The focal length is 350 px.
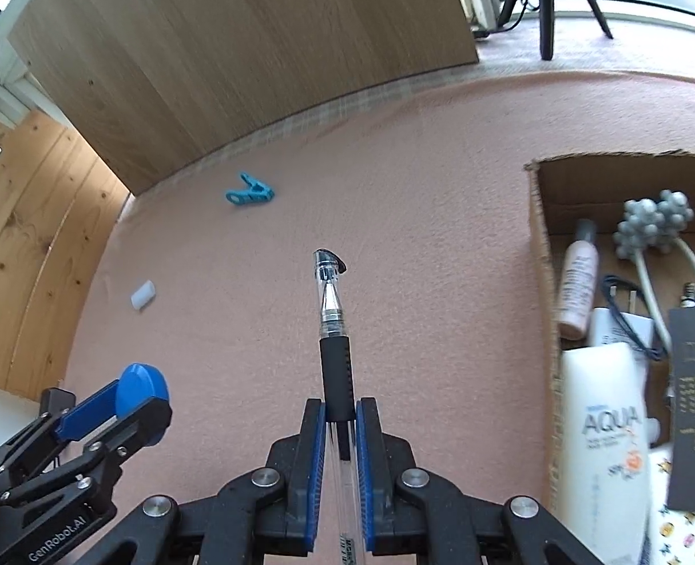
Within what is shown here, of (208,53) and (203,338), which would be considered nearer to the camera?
(203,338)

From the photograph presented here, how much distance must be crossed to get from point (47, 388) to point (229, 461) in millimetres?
360

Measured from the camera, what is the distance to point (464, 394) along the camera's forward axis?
181 mm

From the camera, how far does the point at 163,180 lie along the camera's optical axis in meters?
0.486

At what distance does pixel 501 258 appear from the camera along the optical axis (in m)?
0.210

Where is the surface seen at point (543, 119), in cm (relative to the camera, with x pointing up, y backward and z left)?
(14.6, -24.9, -16.8)

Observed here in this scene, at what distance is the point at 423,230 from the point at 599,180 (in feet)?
0.414

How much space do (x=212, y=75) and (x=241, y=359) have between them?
346 mm

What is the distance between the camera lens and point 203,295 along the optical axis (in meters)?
0.307

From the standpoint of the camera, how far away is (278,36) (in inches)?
12.71

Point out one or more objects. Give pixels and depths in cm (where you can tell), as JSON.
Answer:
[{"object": "white Aqua bottle", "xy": [604, 436], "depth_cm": 10.2}, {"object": "small white block", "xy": [142, 296], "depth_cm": 33.8}, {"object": "clear gel pen", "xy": [336, 356]}, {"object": "blue clip", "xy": [250, 191], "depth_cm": 33.0}, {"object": "cardboard box", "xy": [539, 242], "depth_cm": 14.8}]

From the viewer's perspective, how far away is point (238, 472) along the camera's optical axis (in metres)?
0.210

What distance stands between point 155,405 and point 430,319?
16.5 centimetres

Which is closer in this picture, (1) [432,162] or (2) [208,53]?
(1) [432,162]

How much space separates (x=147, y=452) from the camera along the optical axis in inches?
9.85

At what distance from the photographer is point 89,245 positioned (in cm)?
45.7

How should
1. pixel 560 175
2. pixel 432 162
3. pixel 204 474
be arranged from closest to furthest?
pixel 560 175, pixel 204 474, pixel 432 162

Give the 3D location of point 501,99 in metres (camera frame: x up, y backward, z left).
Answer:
(0.176, -0.278, -0.144)
